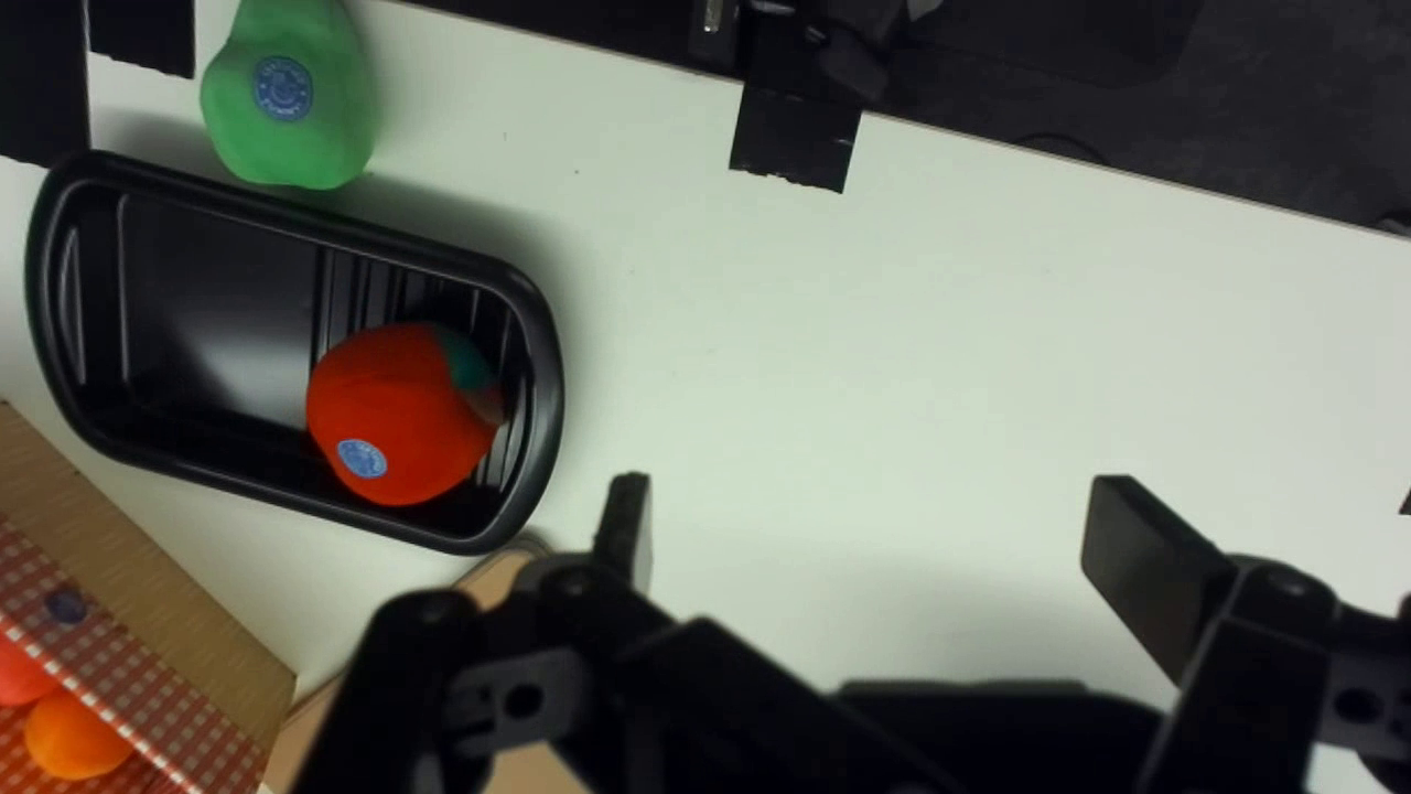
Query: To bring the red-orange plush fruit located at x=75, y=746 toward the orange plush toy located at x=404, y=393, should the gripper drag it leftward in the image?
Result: No.
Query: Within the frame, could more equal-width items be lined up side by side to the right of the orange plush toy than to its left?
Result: Yes.
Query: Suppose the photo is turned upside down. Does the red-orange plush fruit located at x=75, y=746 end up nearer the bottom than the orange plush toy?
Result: No.
